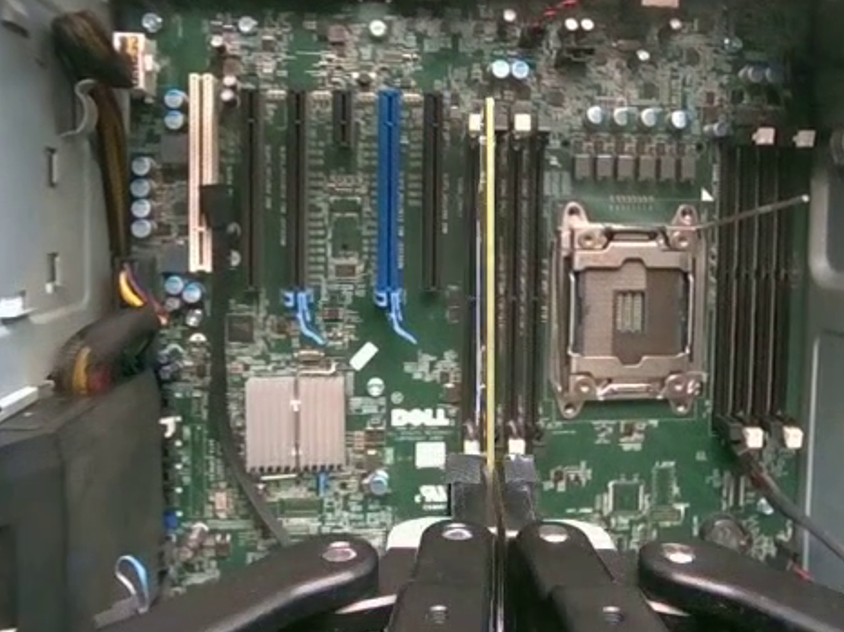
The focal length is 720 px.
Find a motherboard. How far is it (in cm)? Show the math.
Position in the image: (582, 335)
Edges: (164, 293), (801, 283)
Span in the image = sqrt((801 - 164)^2 + (293 - 283)^2) = 637 px
True span ≈ 30.3 cm
Distance from the camera = focal length * true span / span in the image = 720 * 30.3 / 637 = 34.2 cm
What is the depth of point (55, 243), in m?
0.263
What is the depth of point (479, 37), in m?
0.331
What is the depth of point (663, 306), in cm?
34.3
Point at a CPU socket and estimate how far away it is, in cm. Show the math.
Position in the image: (625, 281)
Edges: (627, 225), (627, 399)
Span in the image = 399 - 225 = 174 px
True span ≈ 8.3 cm
Distance from the camera = focal length * true span / span in the image = 720 * 8.3 / 174 = 34.3 cm
